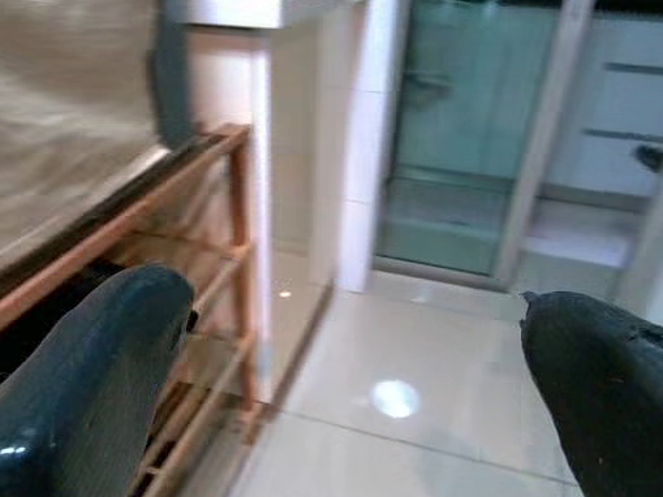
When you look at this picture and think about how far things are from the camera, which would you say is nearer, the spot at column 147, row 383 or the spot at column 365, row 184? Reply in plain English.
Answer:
Comparing the spot at column 147, row 383 with the spot at column 365, row 184, the nearer to the camera is the spot at column 147, row 383.
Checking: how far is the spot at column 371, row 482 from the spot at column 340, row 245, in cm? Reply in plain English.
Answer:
Going straight from the spot at column 371, row 482 to the spot at column 340, row 245 covers 57.4 cm.
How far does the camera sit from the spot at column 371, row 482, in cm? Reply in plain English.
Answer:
The distance between the lens and the spot at column 371, row 482 is 94.1 cm.
